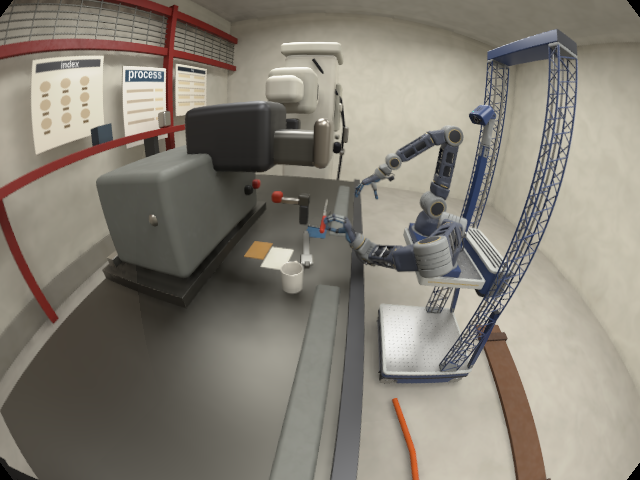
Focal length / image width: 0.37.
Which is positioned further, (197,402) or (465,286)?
(465,286)

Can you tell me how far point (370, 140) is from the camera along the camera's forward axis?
449.4 cm

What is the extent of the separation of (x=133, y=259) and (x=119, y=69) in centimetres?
294.5

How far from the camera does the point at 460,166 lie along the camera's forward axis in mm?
4402

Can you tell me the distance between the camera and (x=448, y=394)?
114.6 cm

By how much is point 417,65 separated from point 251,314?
5.168m

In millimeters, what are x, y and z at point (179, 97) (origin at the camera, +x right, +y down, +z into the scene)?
(-2122, -2153, 2645)

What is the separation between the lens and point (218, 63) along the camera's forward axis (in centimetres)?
332.3

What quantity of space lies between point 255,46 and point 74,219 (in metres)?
4.652

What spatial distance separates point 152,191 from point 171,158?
0.780ft

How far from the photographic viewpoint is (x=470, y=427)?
2.971ft

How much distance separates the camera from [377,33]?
10.833ft

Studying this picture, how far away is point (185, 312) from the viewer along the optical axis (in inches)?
25.79

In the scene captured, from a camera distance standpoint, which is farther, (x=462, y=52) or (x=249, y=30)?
(x=249, y=30)

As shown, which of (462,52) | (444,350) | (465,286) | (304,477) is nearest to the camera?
(304,477)

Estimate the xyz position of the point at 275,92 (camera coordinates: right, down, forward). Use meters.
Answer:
(-0.278, -0.923, 1.253)

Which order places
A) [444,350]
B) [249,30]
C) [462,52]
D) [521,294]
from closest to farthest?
1. [444,350]
2. [521,294]
3. [462,52]
4. [249,30]

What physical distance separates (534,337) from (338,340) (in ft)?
7.315

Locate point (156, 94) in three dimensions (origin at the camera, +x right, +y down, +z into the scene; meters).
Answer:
(-2.191, -1.949, 2.179)

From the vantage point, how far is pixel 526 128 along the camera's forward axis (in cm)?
310.8

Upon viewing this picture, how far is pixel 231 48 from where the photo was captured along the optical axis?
146.80 inches

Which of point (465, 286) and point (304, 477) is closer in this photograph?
point (304, 477)

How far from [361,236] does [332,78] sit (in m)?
1.867
